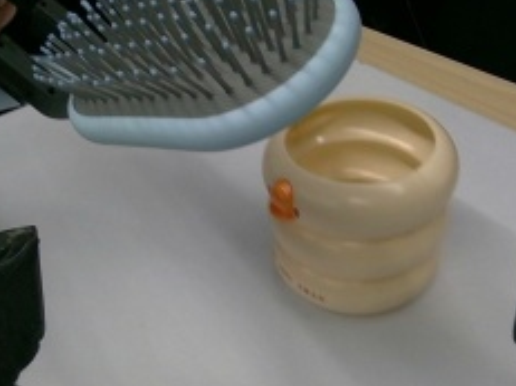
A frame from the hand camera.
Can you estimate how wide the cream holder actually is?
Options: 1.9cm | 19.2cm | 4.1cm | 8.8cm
8.8cm
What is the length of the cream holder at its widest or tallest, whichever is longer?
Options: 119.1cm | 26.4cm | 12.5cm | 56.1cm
12.5cm
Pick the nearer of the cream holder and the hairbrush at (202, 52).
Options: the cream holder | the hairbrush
the hairbrush
